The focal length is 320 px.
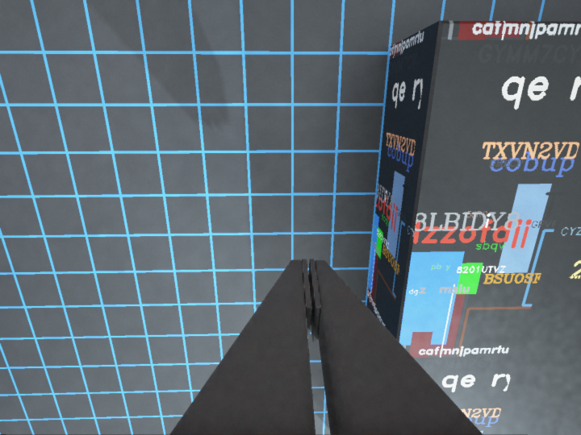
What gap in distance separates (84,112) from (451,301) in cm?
15.0

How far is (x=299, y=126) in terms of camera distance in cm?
12.6

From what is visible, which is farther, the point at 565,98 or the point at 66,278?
the point at 66,278

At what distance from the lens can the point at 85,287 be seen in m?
0.15

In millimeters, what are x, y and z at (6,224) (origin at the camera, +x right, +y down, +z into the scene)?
(-120, 3, 136)

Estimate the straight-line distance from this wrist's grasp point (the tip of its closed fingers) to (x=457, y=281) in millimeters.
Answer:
51

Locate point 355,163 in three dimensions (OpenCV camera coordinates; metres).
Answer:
(0.027, -0.022, 0.131)

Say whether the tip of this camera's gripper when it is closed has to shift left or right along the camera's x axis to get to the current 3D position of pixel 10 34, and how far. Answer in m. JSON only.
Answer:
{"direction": "left", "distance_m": 0.104}

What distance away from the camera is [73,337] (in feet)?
0.51

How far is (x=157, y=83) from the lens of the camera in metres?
0.12

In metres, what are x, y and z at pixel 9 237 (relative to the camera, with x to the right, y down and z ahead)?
(-0.121, 0.008, 0.138)

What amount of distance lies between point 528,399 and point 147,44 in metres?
0.20

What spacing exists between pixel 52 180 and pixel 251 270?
89mm

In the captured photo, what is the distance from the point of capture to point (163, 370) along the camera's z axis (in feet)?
0.54

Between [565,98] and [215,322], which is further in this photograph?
[215,322]

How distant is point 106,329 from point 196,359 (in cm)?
4.6

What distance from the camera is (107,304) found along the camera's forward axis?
0.15 metres

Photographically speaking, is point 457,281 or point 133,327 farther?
point 133,327

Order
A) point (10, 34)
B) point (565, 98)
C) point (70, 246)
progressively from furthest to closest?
point (70, 246) → point (10, 34) → point (565, 98)

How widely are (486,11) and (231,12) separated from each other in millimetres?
90

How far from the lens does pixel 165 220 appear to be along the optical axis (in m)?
0.14

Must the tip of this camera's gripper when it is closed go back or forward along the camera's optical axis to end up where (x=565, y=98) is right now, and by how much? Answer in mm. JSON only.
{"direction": "back", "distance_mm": 32}

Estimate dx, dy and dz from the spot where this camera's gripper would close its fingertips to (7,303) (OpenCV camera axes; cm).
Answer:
(-13.7, 1.8, 2.9)

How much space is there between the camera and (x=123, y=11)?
0.365ft

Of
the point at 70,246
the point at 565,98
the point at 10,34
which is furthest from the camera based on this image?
the point at 70,246

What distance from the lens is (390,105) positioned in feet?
0.38

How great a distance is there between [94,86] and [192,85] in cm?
3.6
